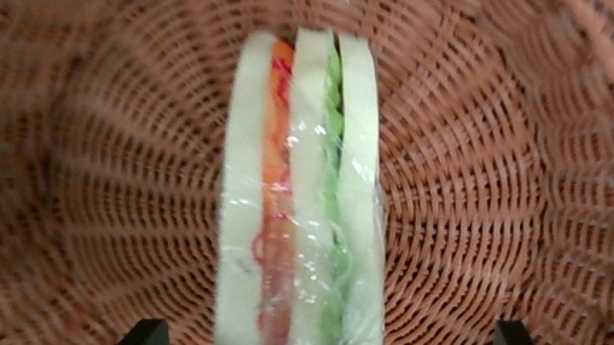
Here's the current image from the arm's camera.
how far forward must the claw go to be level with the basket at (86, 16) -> 3 in or so.
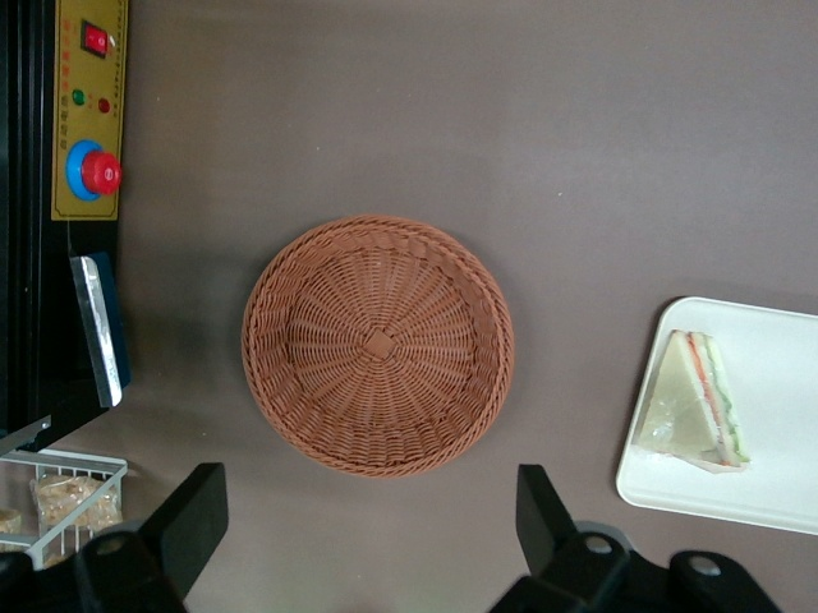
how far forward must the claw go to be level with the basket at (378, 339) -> 16 in or so.
